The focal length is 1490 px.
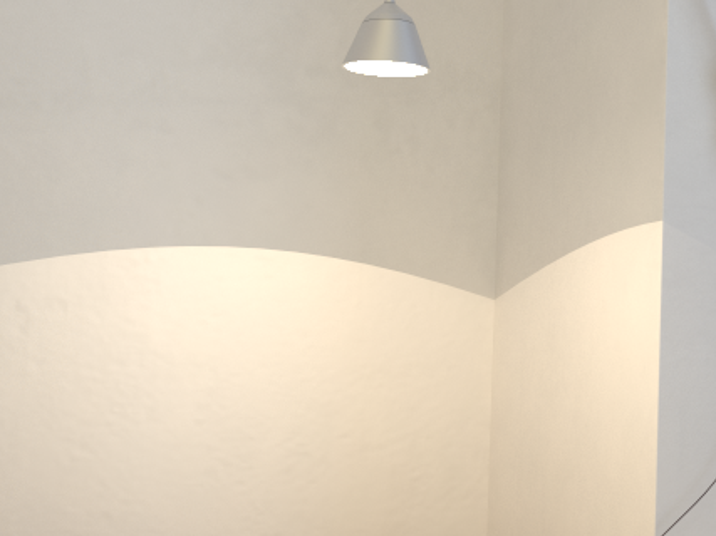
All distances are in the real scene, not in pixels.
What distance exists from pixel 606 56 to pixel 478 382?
85 cm

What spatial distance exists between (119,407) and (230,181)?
0.55m

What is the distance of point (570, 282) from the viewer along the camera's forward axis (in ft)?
10.3

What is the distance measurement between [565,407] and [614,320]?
0.86 feet

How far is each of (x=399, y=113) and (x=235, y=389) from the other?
74cm

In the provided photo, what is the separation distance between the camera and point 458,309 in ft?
11.3

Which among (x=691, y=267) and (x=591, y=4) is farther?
(x=591, y=4)

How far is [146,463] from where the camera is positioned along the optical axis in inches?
125

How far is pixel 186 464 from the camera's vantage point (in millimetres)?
3211

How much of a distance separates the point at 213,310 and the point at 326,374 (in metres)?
0.30

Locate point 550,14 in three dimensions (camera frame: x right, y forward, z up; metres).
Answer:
(0.43, 3.30, 0.56)

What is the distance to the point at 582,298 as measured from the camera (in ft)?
10.2

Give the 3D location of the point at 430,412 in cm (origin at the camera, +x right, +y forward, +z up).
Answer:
(17, 342, -33)

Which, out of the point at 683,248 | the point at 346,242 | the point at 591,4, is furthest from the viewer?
the point at 346,242

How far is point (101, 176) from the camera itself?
3162mm

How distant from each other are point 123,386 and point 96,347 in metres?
0.10

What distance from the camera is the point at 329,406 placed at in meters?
3.33

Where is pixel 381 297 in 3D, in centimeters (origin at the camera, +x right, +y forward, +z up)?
(5, 339, -7)

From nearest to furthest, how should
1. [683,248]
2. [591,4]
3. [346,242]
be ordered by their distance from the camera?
[683,248], [591,4], [346,242]

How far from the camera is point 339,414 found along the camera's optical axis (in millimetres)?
3341

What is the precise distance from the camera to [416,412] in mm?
3409

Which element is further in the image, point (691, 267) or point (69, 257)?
point (69, 257)

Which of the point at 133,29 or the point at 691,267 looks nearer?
the point at 691,267
